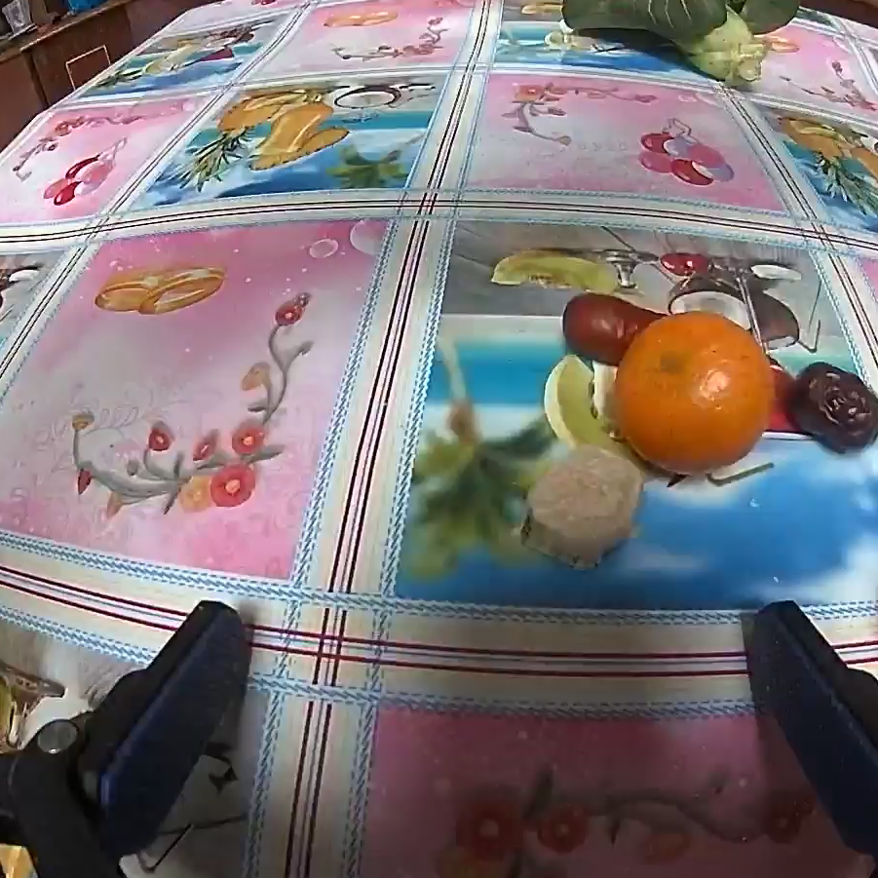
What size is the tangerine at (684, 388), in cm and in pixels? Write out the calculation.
Physical size: about 3.2 cm
Opposite edges: (624, 355), (762, 432)
Apparent size = sqrt((762 - 624)^2 + (432 - 355)^2) = 158 px
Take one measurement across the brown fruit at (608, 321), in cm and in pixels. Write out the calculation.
Physical size: about 1.6 cm
Opposite edges: (596, 360), (617, 297)
Apparent size = sqrt((617 - 596)^2 + (360 - 297)^2) = 66 px
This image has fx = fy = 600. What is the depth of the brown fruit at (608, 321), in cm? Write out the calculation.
Depth = focal length * physical size / apparent size = 600 * 1.6 / 66 = 14.5 cm
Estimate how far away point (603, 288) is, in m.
0.166
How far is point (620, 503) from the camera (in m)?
0.113
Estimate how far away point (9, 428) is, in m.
0.137
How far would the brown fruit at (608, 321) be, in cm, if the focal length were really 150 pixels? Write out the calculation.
Depth = focal length * physical size / apparent size = 150 * 1.6 / 66 = 3.6 cm
